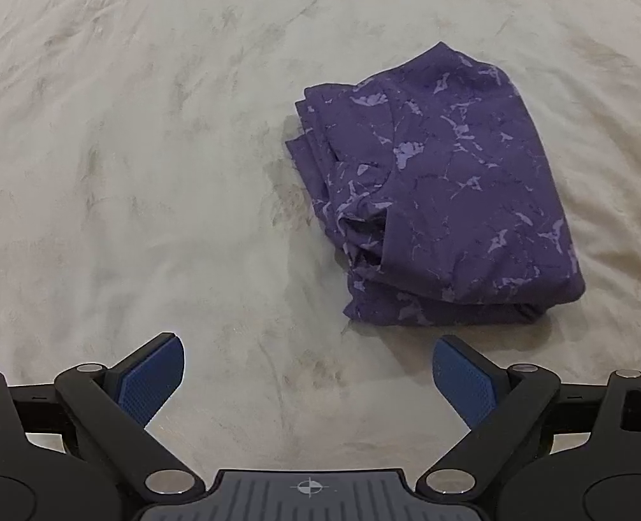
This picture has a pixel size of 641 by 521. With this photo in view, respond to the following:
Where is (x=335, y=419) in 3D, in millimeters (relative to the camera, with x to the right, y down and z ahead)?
(10, 108, 314)

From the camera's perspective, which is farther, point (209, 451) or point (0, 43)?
point (0, 43)

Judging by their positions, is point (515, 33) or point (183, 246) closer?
point (183, 246)

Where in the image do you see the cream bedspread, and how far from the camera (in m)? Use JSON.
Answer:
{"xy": [91, 95], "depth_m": 0.434}

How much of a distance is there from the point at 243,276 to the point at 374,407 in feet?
0.450

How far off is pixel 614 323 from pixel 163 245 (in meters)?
0.398

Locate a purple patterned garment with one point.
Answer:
(432, 190)

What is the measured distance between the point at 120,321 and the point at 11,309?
3.93 inches

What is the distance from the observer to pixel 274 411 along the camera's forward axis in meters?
0.311

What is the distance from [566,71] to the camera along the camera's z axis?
1.832ft

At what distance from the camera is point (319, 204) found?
15.34 inches

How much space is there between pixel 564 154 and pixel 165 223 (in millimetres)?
420

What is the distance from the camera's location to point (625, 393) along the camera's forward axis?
8.2 cm

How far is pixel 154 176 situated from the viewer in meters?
0.396

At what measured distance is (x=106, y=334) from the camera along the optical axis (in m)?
0.328

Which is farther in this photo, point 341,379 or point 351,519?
point 341,379

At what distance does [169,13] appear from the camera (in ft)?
1.724

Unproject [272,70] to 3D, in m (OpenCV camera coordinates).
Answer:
(-0.052, -0.205, 0.487)

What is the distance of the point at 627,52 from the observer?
58.7 centimetres
